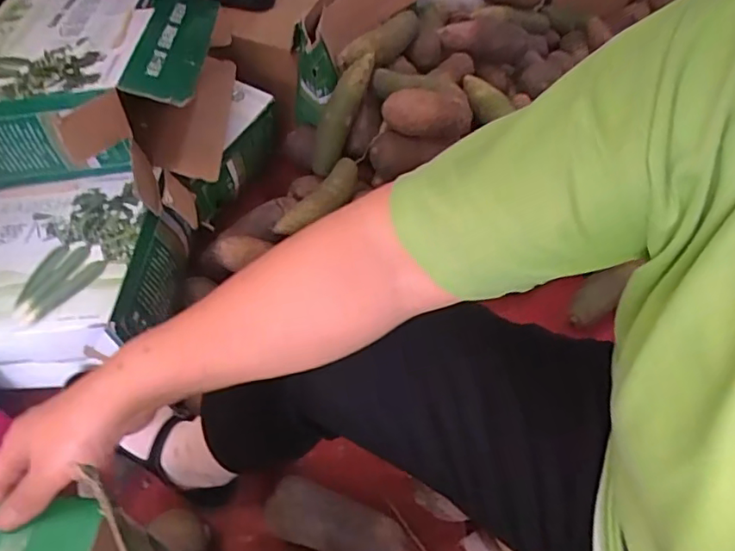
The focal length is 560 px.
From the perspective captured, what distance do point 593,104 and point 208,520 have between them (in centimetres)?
65.8

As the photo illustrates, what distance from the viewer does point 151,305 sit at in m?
0.70

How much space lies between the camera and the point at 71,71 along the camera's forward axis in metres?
0.72

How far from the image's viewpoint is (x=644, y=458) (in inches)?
11.26

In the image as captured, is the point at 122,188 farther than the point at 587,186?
Yes

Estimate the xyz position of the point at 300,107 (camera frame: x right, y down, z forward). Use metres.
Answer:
(-0.129, -0.320, 1.059)

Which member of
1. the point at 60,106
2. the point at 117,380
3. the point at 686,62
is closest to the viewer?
the point at 686,62

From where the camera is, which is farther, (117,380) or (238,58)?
(238,58)

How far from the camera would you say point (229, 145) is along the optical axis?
3.128 feet

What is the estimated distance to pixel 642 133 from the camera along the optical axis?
0.768 ft

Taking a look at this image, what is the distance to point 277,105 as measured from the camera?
104.0 cm

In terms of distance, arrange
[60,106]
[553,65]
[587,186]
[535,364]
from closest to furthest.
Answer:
[587,186] < [535,364] < [60,106] < [553,65]

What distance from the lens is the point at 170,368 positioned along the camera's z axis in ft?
1.09

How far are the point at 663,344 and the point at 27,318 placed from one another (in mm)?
649

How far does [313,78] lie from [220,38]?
8.81 inches

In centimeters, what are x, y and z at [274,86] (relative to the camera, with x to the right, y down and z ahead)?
(-18.1, -36.5, 107.5)

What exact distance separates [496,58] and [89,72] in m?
0.79

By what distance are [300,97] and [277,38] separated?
16.7 centimetres

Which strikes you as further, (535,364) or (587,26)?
(587,26)

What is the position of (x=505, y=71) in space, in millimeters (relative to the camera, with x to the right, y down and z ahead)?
(281, -419, 1168)

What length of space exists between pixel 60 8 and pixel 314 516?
0.86 meters

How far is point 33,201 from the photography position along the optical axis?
2.522 feet

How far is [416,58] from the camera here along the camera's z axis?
109.6 centimetres
